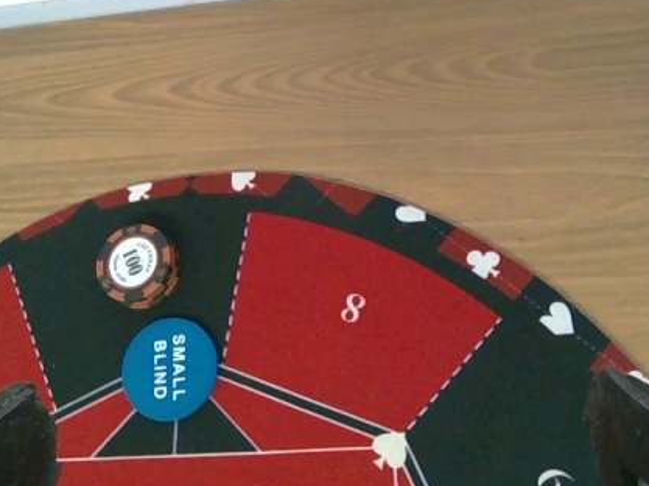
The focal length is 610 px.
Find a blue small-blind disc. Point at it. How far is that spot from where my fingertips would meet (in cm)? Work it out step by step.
Where the fingertips would meet: at (321, 414), depth ≈ 9.6 cm
Blue small-blind disc: at (168, 362), depth ≈ 29.4 cm
Forward = object depth - fingertip depth = 29.4 - 9.6 = 19.8 cm
Right of the fingertips ≈ -7.3 cm
Down from the fingertips ≈ 4.3 cm
Total distance = √(forward² + right² + down²) = √(19.8² + (-7.3)² + 4.3²) = 21.5 cm
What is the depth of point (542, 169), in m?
0.300
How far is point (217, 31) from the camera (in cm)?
37.2
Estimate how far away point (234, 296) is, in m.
0.304
